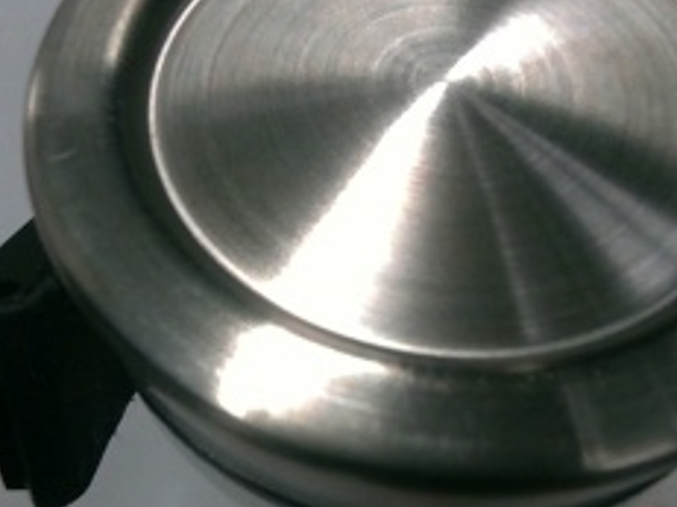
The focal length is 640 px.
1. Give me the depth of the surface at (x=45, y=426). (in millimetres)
77
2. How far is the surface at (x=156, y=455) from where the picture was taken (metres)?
0.215
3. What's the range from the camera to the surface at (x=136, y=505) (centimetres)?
20.6
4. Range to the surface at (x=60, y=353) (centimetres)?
7.7
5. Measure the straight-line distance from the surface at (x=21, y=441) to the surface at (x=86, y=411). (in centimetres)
0.8
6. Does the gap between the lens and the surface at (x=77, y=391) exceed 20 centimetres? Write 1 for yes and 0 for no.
0
